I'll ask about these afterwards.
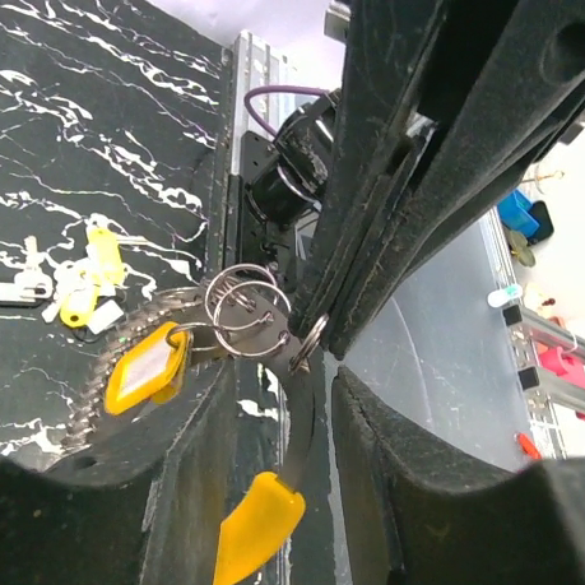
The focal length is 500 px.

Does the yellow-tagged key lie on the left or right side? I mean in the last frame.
Left.

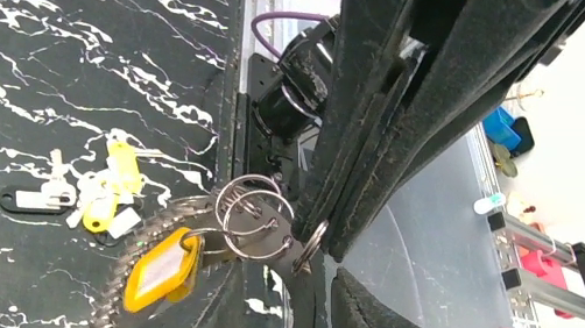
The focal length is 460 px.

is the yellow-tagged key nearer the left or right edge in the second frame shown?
Left.

